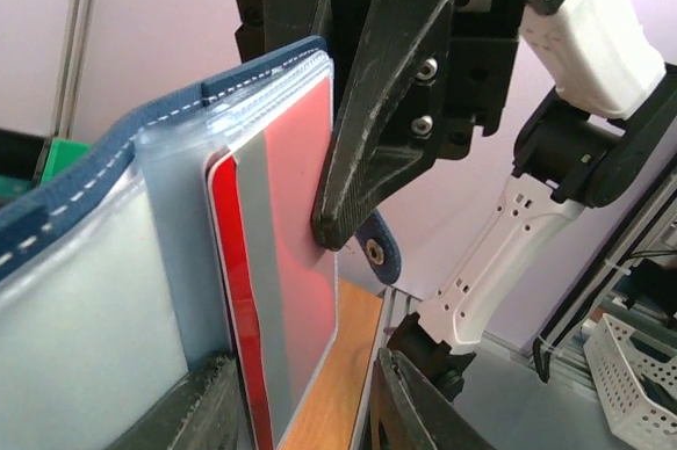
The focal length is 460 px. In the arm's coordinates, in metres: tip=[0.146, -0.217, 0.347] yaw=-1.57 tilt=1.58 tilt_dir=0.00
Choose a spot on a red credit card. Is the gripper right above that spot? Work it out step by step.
Red credit card: pixel (280, 276)
Spot straight below the gripper: (275, 434)
Offset right in the picture: about -0.011 m
Offset up in the picture: about 0.011 m
Picture right, in the arm's axes = (cos(yaw), sin(yaw)) = (cos(-1.57), sin(-1.57)) = (0.001, -1.000)
Picture up, in the arm's axes = (-sin(yaw), cos(yaw)) = (1.000, 0.001)
Move = offset right * picture right + offset up * picture up = -0.011 * (0.001, -1.000) + 0.011 * (1.000, 0.001) = (0.011, 0.011) m
New position = tip + move = (0.146, -0.217) + (0.011, 0.011) = (0.157, -0.206) m
Distance to move = sqrt(0.011^2 + 0.011^2) = 0.016 m
Lined up (within 0.02 m)? 0.016 < 0.02, so yes
